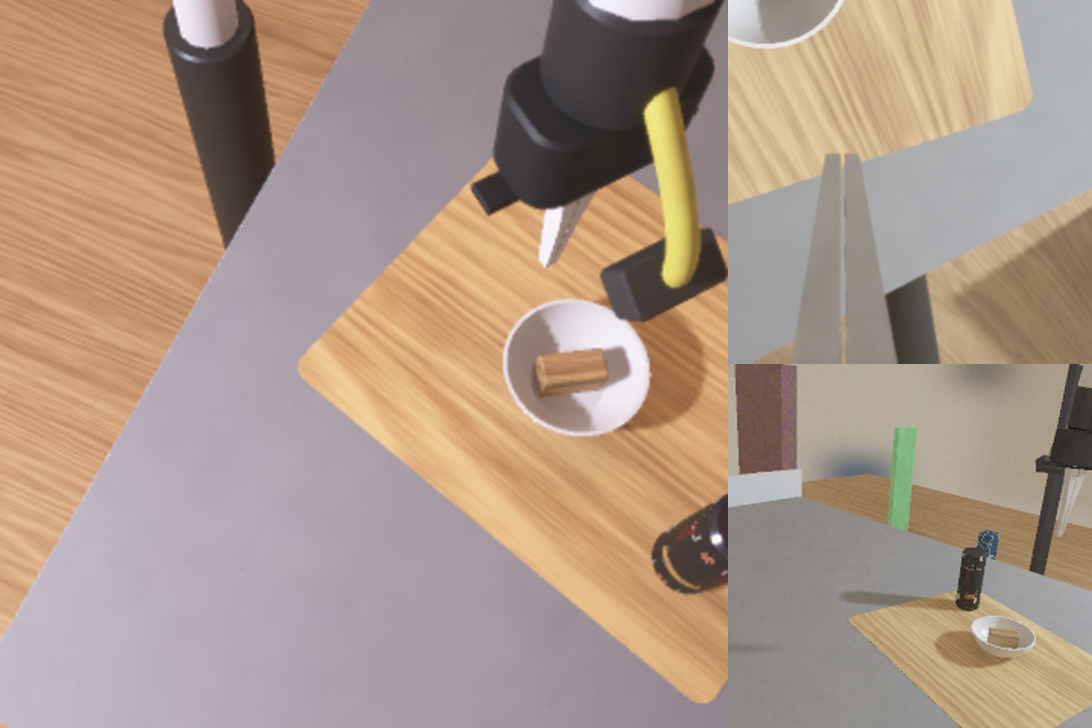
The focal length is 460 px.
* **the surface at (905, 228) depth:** 17.3 in.
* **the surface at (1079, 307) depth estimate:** 74.1 in.
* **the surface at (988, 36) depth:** 13.3 in.
